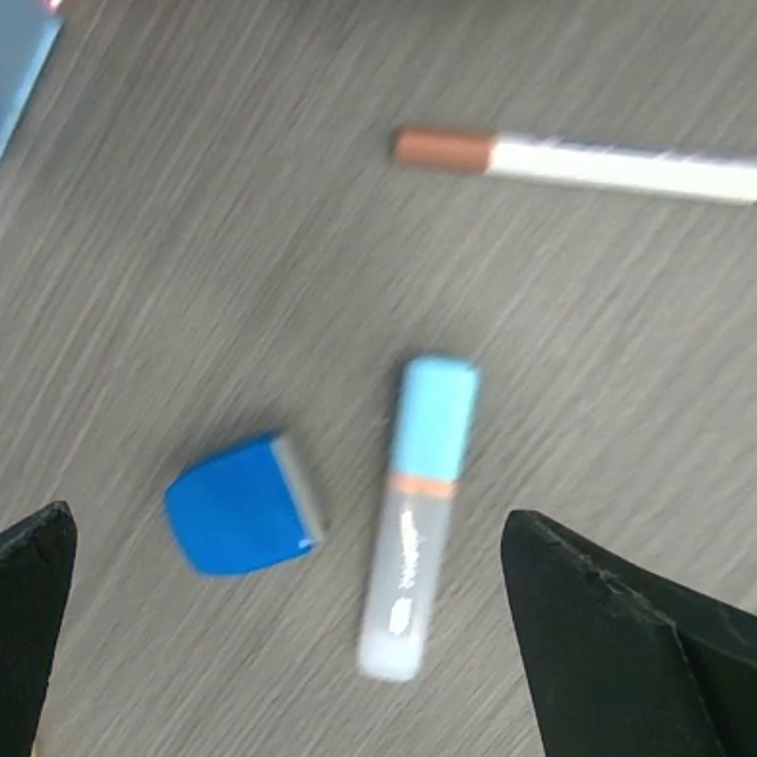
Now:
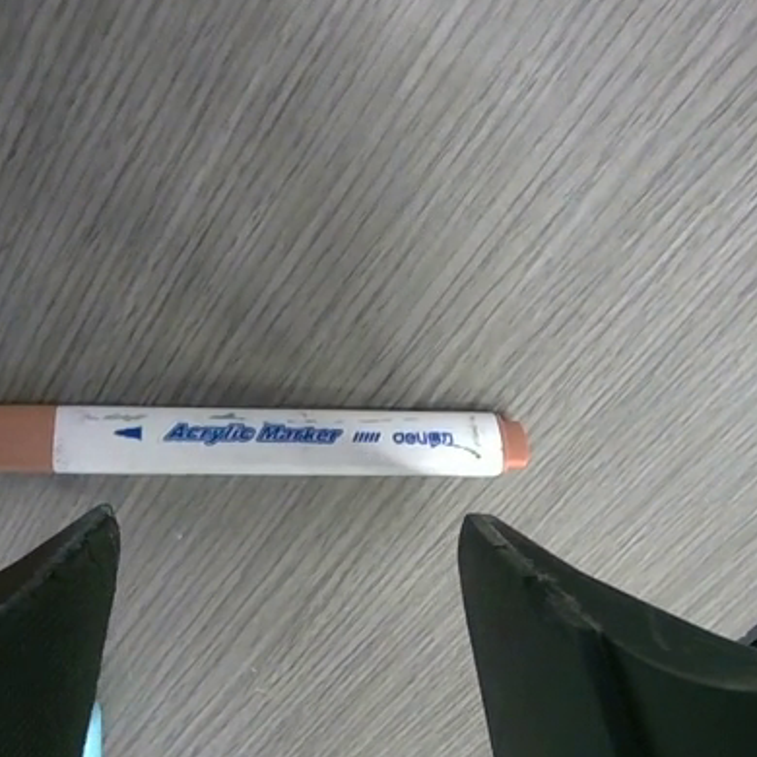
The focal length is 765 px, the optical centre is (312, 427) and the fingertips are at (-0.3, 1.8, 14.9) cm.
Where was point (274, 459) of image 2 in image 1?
[616, 170]
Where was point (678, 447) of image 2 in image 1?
out of view
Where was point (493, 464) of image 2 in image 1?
[752, 197]
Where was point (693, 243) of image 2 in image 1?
out of view
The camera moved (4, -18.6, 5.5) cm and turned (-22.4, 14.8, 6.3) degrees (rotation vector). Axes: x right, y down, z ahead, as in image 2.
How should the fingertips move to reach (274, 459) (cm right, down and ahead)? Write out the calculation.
Match in image 1: (616, 170)
Lens distortion: small
Corrected for the turn = (616, 170) rotated by (22.4, -14.8, -6.3) degrees = (396, -231)
Shift in y = -231 − 459 = -690 px
Pixels from centre = -231 − 427 = -658 px
Depth = (focal length × move down − pixels from centre × move ahead) ÷ shift = (765 × (-18.6) − (-658) × 5.5) ÷ (-690) = (-14229 − (-3619)) ÷ (-690) = -10610 ÷ (-690) = 15.4 cm
Right of the camera = (x − centre x) × depth ÷ focal length = (274 − 312) × 15.4 ÷ 765 = -0.8 cm
Down from the camera = (y − centre y) × depth ÷ focal length = (459 − 427) × 15.4 ÷ 765 = 0.6 cm
From the fingertips = (right, down, depth) − fingertips = (-0.8, 0.6, 15.4) − (-0.3, 1.8, 14.9) = (-0.5, -1.2, 0.5) cm
If I closed now, would that point be between the fingertips? maybe
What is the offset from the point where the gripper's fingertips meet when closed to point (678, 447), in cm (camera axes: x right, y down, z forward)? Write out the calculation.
Match in image 1: out of view, so can't triangulate
Estimated depth ≈ 17.4 cm
Right of the camera = (x − centre x) × depth ÷ focal length = (678 − 312) × 17.4 ÷ 765 = 8.3 cm
Down from the camera = (y − centre y) × depth ÷ focal length = (447 − 427) × 17.4 ÷ 765 = 0.5 cm
From the fingertips = (right, down, depth) − fingertips = (8.3, 0.5, 17.4) − (-0.3, 1.8, 14.9) = (8.6, -1.3, 2.5) cm
If I closed now, would that point be between the fingertips? no
